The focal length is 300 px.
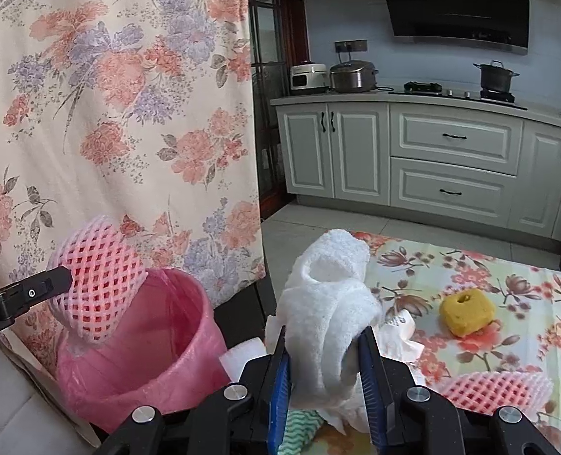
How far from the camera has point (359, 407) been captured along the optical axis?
8.46 inches

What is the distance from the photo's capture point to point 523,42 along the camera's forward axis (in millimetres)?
1139

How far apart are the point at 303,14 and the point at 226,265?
222.3cm

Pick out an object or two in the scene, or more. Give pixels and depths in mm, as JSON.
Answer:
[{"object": "green wavy cloth", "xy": [299, 434], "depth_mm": 233}, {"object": "yellow sponge-like block", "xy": [466, 313], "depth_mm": 311}, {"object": "white foam wrap", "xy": [328, 311], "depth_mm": 98}]

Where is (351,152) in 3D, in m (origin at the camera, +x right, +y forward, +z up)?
(0.424, 1.783, 0.467)

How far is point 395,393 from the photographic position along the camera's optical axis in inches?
2.90

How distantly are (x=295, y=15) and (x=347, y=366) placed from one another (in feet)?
8.505

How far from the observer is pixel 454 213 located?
154.4 cm

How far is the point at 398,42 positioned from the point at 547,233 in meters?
1.591

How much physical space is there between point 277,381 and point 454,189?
1725 millimetres

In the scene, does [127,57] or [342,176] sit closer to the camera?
[127,57]

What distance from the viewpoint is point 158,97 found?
0.508 m

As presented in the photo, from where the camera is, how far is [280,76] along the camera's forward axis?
87.21 inches

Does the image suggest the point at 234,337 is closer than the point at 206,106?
No

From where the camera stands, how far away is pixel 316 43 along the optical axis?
2.092 metres

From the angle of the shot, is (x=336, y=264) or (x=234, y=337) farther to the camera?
(x=234, y=337)

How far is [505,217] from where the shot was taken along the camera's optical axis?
1.354 meters

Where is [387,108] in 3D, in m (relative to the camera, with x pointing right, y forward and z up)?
(0.570, 1.524, 0.678)
